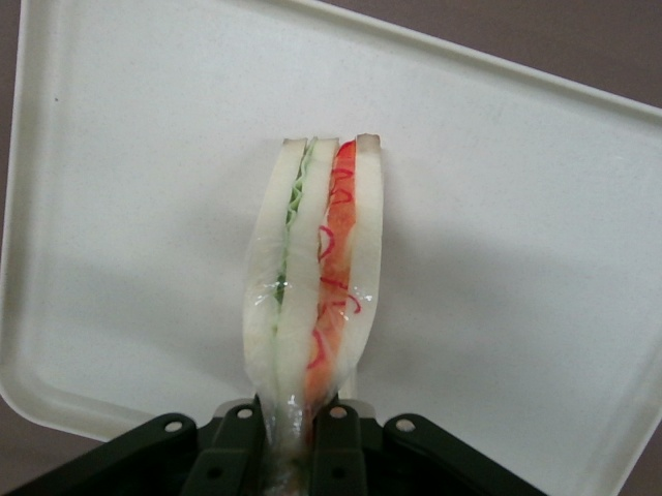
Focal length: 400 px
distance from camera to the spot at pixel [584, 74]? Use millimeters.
Depth: 194 mm.
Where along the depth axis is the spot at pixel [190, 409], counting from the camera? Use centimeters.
It's 24.8 cm away.
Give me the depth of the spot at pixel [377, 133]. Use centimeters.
Somewhere near 20.4 cm.
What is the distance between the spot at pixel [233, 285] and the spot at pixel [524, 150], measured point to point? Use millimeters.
Straight line: 171 mm.
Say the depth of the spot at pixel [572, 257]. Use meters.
Around 0.215 m.
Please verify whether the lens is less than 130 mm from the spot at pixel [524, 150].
no
